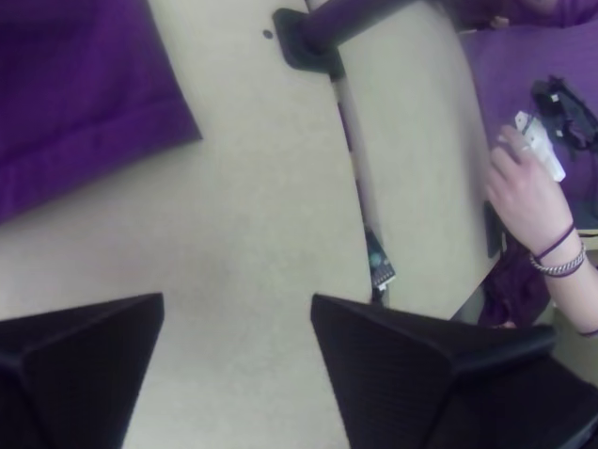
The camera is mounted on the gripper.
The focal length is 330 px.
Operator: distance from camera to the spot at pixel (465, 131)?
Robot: 0.386 meters or so.
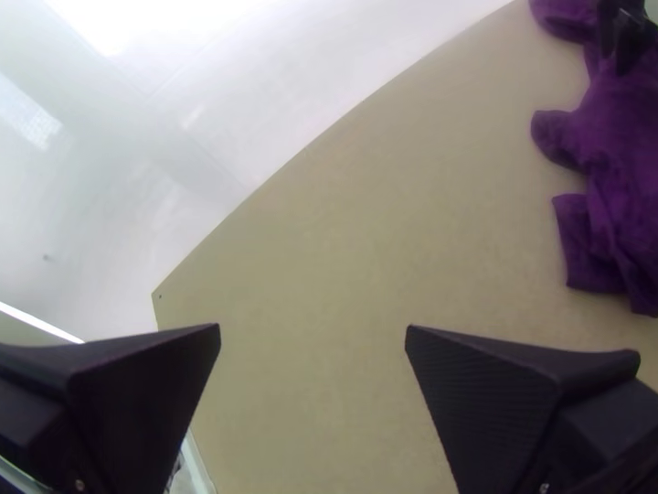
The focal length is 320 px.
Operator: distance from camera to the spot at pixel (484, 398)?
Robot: 0.062 meters or so.
